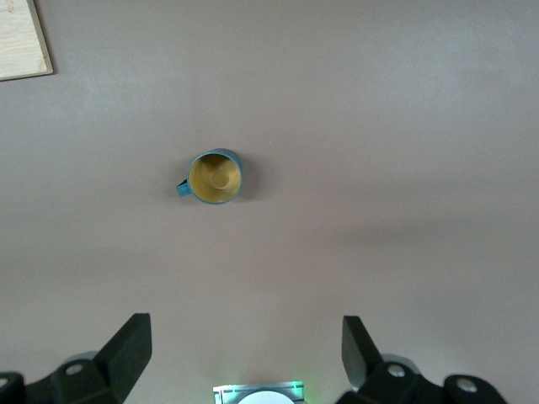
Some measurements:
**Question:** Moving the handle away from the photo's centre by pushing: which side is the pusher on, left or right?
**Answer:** right

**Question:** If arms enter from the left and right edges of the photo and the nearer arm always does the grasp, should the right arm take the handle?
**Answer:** no

